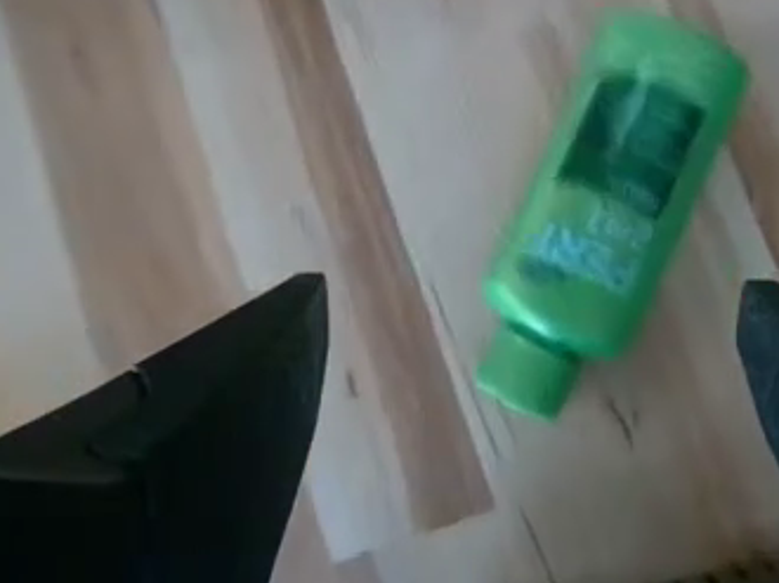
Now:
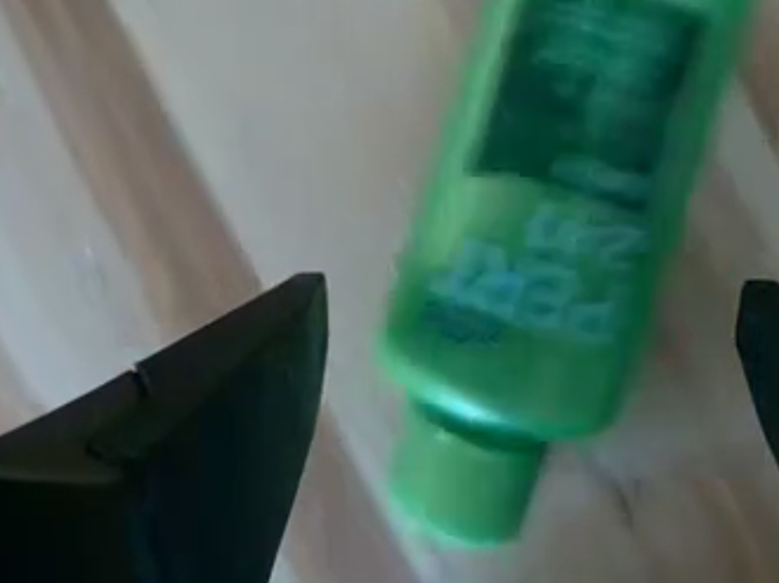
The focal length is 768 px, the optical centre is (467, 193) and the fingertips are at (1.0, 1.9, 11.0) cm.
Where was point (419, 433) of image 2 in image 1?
[506, 329]
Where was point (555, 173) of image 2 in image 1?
[607, 182]
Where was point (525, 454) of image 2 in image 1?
[568, 362]
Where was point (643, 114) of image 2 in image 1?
[663, 161]
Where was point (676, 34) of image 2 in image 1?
[686, 117]
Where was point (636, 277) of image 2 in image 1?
[647, 256]
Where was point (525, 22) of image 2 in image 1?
[596, 98]
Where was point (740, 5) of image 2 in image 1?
[728, 106]
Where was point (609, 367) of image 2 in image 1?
[626, 310]
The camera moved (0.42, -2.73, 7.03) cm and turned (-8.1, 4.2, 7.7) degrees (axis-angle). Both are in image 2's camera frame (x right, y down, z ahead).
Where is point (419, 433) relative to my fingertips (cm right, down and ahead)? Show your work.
Same point in image 1: (506, 329)
Lens distortion: small
Without the rotation = (506, 329) rotated by (8.1, -4.2, -7.7) degrees = (460, 217)
Parallax in y = 217 − 433 = -216 px
Pixels from centre = 217 − 193 = 24 px
Depth = (focal length × move down − pixels from centre × move ahead) ÷ parallax = (768 × (-2.73) − 24 × 7.03) ÷ (-216) = (-2096.64 − 168.72) ÷ (-216) = -2265.36 ÷ (-216) = 10.5 cm
Right of the camera = (x − centre x) × depth ÷ focal length = (419 − 467) × 10.5 ÷ 768 = -0.7 cm
Down from the camera = (y − centre y) × depth ÷ focal length = (433 − 193) × 10.5 ÷ 768 = 3.3 cm
Offset = (right, down, depth) − fingertips = (-0.7, 3.3, 10.5) − (1.0, 1.9, 11.0) = (-1.7, 1.4, -0.5) cm
Between the fingers? maybe
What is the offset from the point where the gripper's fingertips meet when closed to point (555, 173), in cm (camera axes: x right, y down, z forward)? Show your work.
Same point in image 1: (607, 182)
Lens distortion: small
Without the rotation = (607, 182) rotated by (8.1, -4.2, -7.7) degrees = (541, 58)
Parallax in y = 58 − 173 = -115 px
Pixels from centre = 58 − 193 = -135 px
Depth = (focal length × move down − pixels from centre × move ahead) ÷ parallax = (768 × (-2.73) − (-135) × 7.03) ÷ (-115) = (-2096.64 − (-949.05)) ÷ (-115) = -1147.59 ÷ (-115) = 10.0 cm
Right of the camera = (x − centre x) × depth ÷ focal length = (555 − 467) × 10.0 ÷ 768 = 1.1 cm
Down from the camera = (y − centre y) × depth ÷ focal length = (173 − 193) × 10.0 ÷ 768 = -0.3 cm
Offset = (right, down, depth) − fingertips = (1.1, -0.3, 10.0) − (1.0, 1.9, 11.0) = (0.1, -2.2, -1.0) cm
Between the fingers? no
